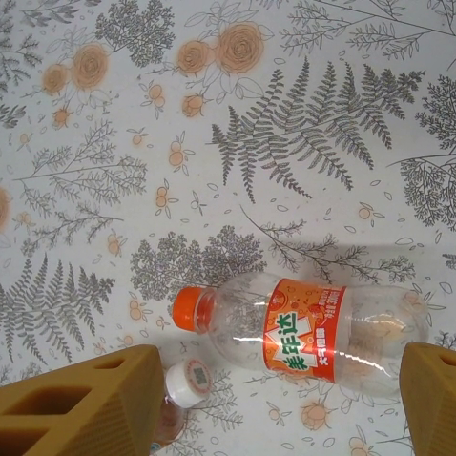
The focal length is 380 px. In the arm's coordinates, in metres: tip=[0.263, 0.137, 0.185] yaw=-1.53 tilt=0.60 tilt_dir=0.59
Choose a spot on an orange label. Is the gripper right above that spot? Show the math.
Orange label: at (300, 326)
Where the gripper would land: (360, 293)
Error right in the image ≈ -0.029 m
Error up in the image ≈ -0.016 m
Image right, in the arm's axes = (cos(yaw), sin(yaw)) = (cos(-1.53), sin(-1.53)) = (0.041, -0.999)
Image up, in the arm's axes = (-sin(yaw), cos(yaw)) = (0.999, 0.041)
Move = error right × image right + error up × image up = -0.029 × (0.041, -0.999) + (-0.016) × (0.999, 0.041) = (-0.017, 0.028) m
New position = tip + move = (0.263, 0.137) + (-0.017, 0.028) = (0.246, 0.165) m
Distance to move = √((-0.017)² + 0.028²) = 0.033 m
Lined up (within 0.02 m)? 0.033 ≥ 0.02, so no
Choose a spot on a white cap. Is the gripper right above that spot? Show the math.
White cap: at (188, 382)
Where the gripper would land: (360, 293)
Error right in the image ≈ -0.112 m
Error up in the image ≈ -0.062 m
Image right, in the arm's axes = (cos(yaw), sin(yaw)) = (cos(-1.53), sin(-1.53)) = (0.041, -0.999)
Image up, in the arm's axes = (-sin(yaw), cos(yaw)) = (0.999, 0.041)
Move = error right × image right + error up × image up = -0.112 × (0.041, -0.999) + (-0.062) × (0.999, 0.041) = (-0.067, 0.109) m
New position = tip + move = (0.263, 0.137) + (-0.067, 0.109) = (0.196, 0.246) m
Distance to move = √((-0.067)² + 0.109²) = 0.128 m
Lined up (within 0.02 m)? 0.128 ≥ 0.02, so no
